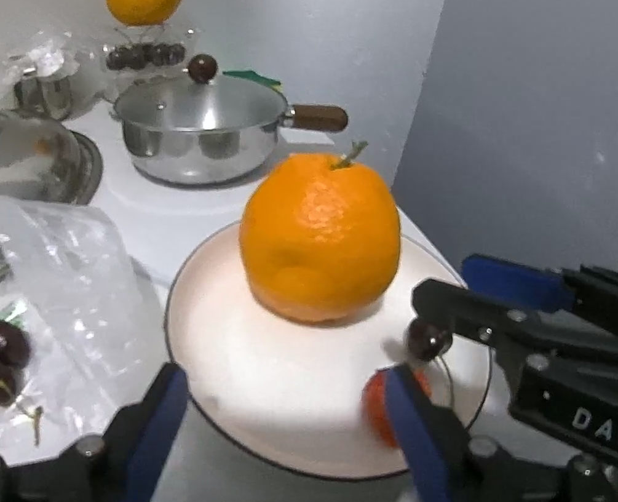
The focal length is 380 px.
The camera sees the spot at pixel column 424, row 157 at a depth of 0.528 meters.
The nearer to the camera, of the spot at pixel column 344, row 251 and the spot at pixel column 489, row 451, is the spot at pixel column 489, row 451.
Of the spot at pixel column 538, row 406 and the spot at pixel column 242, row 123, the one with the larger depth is the spot at pixel column 242, row 123.
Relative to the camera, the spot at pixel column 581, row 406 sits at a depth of 0.071 meters.
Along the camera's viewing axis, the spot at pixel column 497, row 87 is 0.386 meters out.
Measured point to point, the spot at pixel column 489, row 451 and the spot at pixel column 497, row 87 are 0.443 meters apart.
